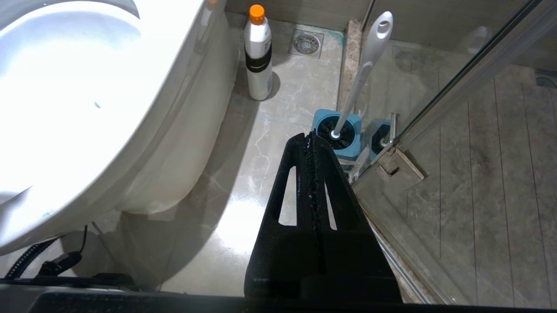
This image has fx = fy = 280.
How far from the camera would you say the point at (281, 77) is? (in meters)
Answer:
0.848 metres
Estimate depth: the orange cap located at (257, 14). (in meters)
Answer:
0.576 metres
Depth to the point at (270, 178), please. (in meters)
Answer:
0.713 metres
Looking at this photo, is the point at (18, 81) or the point at (447, 109) farther from where the picture was taken?
Answer:
the point at (18, 81)
Quick sanity check: the point at (52, 69) more than 0.32 metres out from the camera?
Answer:
yes
For this image, determine the depth of the point at (82, 268). (in meters)
Answer:
0.630 metres
